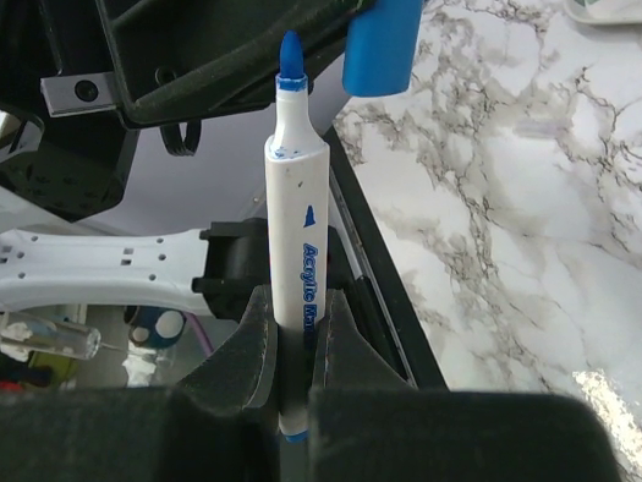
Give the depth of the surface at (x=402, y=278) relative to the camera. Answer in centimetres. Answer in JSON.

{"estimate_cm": 43.5}

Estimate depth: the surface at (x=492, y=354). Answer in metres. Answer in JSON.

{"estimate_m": 0.340}

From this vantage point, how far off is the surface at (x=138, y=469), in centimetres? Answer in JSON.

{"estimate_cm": 3.1}

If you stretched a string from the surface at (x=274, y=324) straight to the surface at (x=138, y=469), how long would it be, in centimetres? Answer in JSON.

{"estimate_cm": 7.7}

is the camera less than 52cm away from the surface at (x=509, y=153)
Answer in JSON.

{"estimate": true}

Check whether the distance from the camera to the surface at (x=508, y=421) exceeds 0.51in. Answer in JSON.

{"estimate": true}

